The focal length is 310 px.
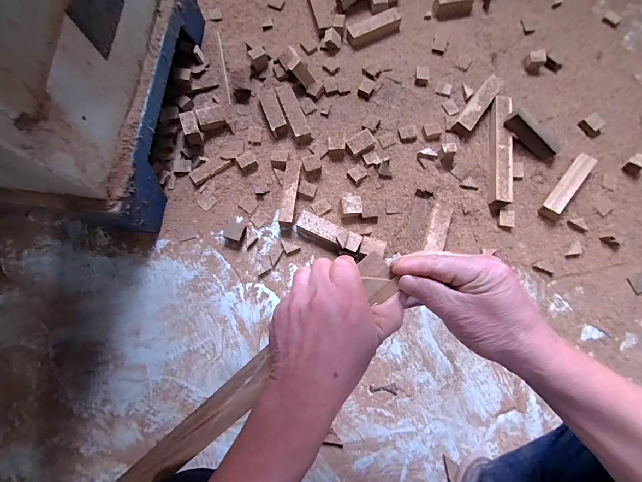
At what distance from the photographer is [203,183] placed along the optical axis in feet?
2.153

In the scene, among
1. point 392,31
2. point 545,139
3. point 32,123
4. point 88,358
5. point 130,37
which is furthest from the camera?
point 392,31

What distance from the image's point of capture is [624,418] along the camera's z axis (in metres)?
0.210

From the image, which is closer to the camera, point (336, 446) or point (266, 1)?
point (336, 446)

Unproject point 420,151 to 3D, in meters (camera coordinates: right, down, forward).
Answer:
(0.219, -0.196, 0.681)

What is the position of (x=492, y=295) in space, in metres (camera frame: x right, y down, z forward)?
(0.127, 0.040, 0.230)

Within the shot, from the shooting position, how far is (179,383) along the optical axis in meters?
0.576

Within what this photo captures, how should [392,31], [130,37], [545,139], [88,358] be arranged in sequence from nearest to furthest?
[130,37], [88,358], [545,139], [392,31]

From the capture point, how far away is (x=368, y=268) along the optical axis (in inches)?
11.00

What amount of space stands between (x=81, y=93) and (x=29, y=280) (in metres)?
0.397

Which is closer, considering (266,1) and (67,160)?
(67,160)

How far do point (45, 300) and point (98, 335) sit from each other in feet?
0.404

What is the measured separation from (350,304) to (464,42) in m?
0.833

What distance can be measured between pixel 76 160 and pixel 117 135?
0.319 ft

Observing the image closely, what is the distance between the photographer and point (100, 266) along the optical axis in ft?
2.016

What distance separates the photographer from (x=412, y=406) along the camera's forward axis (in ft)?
1.909

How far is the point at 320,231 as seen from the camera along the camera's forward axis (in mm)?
622

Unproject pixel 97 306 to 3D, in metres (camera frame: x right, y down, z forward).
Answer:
(-0.432, 0.126, 0.598)

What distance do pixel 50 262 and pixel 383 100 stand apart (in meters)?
0.783

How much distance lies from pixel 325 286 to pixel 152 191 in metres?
0.481

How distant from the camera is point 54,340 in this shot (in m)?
0.582

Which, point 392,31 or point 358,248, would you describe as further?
point 392,31

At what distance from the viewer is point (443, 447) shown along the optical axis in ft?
1.858
